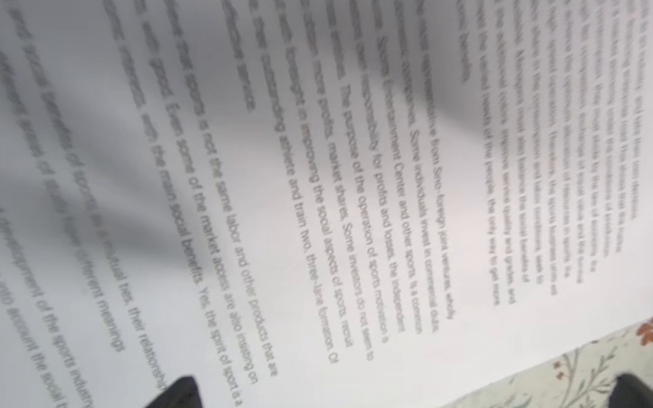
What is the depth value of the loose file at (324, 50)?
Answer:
Approximately 11.3 cm
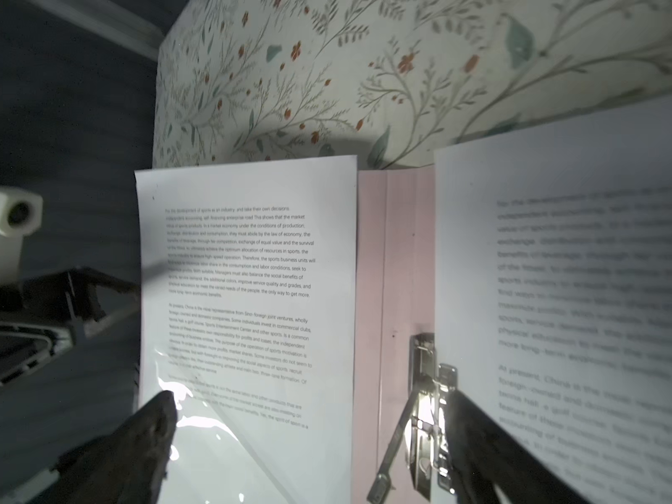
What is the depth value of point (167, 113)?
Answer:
Approximately 55.8 cm
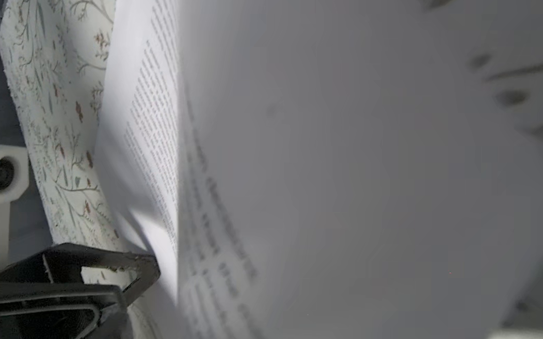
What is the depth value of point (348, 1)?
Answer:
Approximately 8.1 cm
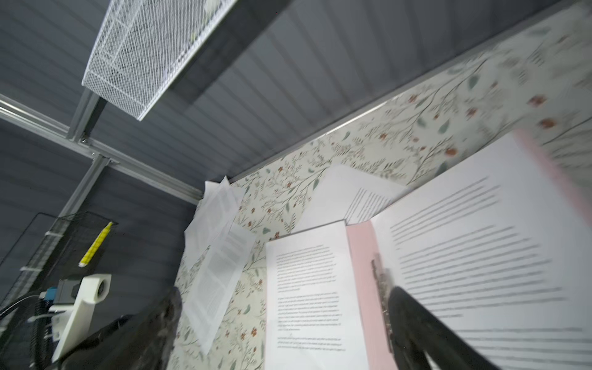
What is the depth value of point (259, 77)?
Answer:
Approximately 49.6 cm
